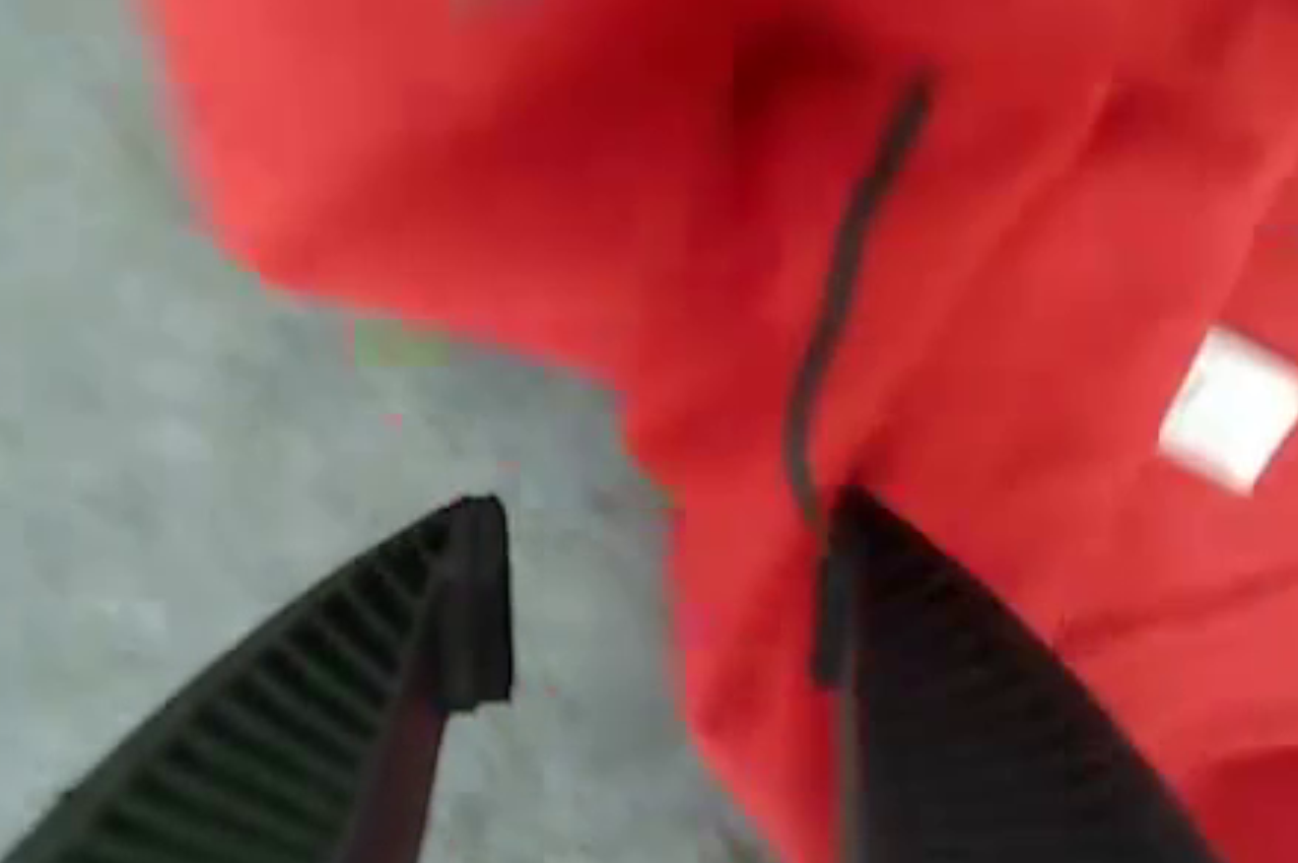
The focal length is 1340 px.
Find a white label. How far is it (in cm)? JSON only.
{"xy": [1237, 406], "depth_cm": 16.8}
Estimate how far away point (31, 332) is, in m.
0.193
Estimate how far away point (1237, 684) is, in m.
0.179
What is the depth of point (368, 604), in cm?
11.7
